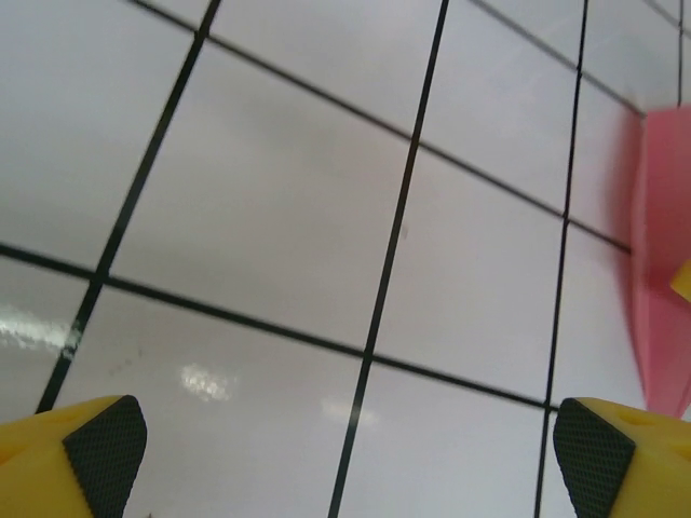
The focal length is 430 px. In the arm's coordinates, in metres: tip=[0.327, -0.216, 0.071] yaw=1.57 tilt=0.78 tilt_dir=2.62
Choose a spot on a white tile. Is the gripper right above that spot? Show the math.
White tile: pixel (245, 407)
Where the gripper would land: (267, 390)
Offset right in the picture: about -0.007 m
Offset up in the picture: about -0.005 m
Picture right, in the arm's axes = (cos(yaw), sin(yaw)) = (cos(1.57), sin(1.57)) = (0.001, 1.000)
Picture up, in the arm's axes = (-sin(yaw), cos(yaw)) = (-1.000, 0.001)
Move = offset right * picture right + offset up * picture up = -0.007 * (0.001, 1.000) + (-0.005) * (-1.000, 0.001) = (0.005, -0.007) m
Goal = tip + move = (0.327, -0.216) + (0.005, -0.007) = (0.332, -0.223) m
Distance to move = sqrt(0.005^2 + (-0.007)^2) = 0.009 m
Lined up (within 0.02 m)? 0.009 < 0.02, so yes
